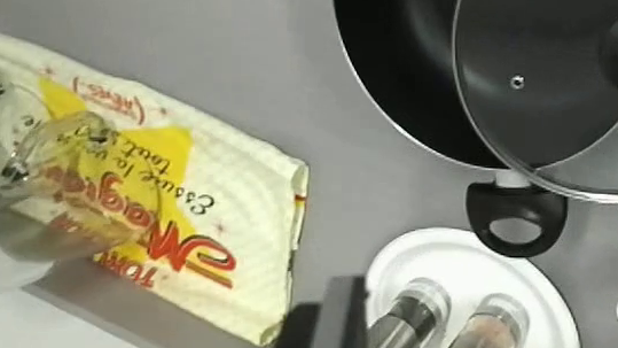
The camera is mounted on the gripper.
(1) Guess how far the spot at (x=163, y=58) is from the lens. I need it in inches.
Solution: 36.0 in
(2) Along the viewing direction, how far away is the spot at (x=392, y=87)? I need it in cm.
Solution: 67.5 cm
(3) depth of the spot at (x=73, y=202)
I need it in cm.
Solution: 108.8 cm
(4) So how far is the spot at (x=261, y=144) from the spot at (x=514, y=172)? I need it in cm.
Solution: 32.3 cm
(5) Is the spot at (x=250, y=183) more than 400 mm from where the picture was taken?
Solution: yes
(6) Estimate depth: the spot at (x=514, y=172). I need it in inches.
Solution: 24.5 in
